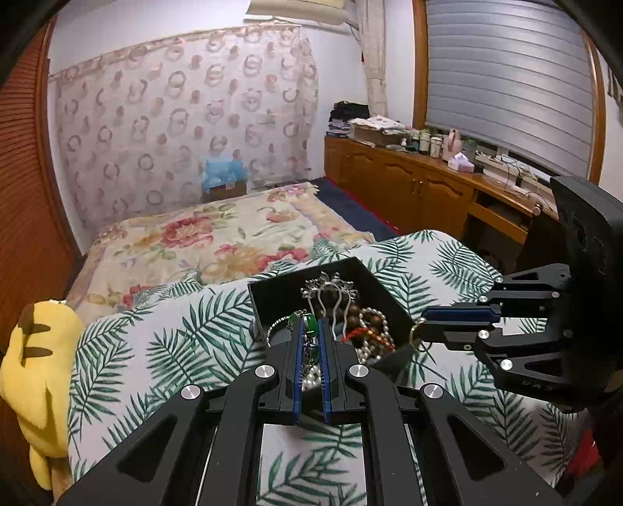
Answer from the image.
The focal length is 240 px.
proximity winner the black open box located at (x=374, y=286) vs the point at (x=124, y=152): the black open box located at (x=374, y=286)
the wooden cabinet located at (x=409, y=183) depth estimate: 141.8 cm
the floral cover located at (x=218, y=234) camera depth: 100.1 cm
the point at (x=431, y=266) z-depth: 35.4 cm
the palm-leaf cloth located at (x=175, y=350) depth (from camera): 22.8 cm
distance the silver hairpin located at (x=329, y=290) to the point at (x=124, y=152): 201.6 cm
